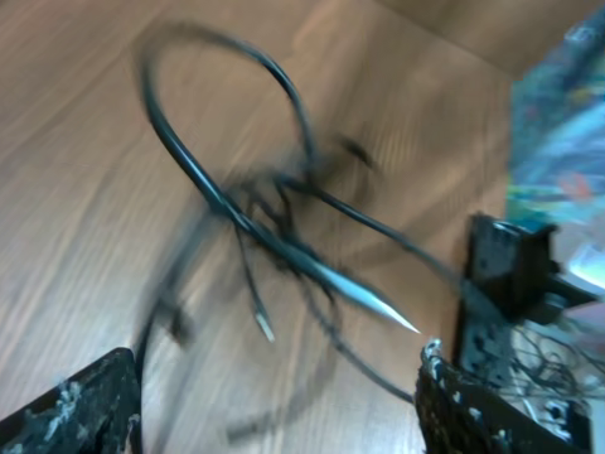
[request] camera to the spot at pixel <550, 358> distance pls
[reply] 169.2 cm
[request] Is the spot at pixel <372, 121> at less than 160 cm from the camera?
[reply] yes
[request] Give the depth of the spot at pixel <305, 151> relative to the camera.
[reply] 59.9 cm
[request] What is the distance between the camera and the spot at pixel <247, 349>?
[reply] 44.9 cm
